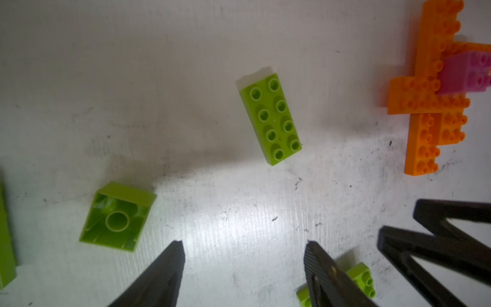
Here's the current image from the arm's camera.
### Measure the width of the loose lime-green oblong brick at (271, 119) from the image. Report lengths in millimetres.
31 mm

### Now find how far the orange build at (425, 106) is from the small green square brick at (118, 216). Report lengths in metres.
0.269 m

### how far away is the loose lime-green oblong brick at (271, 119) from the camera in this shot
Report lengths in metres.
0.137 m

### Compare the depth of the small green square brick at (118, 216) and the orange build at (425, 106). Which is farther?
The orange build

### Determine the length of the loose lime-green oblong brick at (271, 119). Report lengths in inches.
2.8 in

